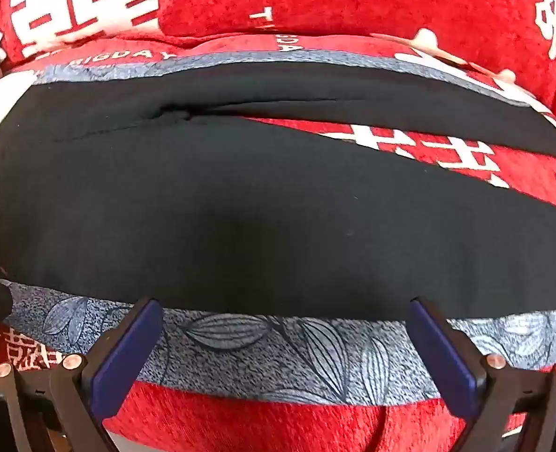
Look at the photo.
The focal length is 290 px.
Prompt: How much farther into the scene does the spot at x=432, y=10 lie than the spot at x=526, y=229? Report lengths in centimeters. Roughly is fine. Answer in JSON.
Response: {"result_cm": 10}

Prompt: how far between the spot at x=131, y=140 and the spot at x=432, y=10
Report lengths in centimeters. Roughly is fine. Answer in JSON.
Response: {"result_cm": 46}

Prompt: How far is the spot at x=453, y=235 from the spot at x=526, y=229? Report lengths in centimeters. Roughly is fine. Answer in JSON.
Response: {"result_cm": 10}

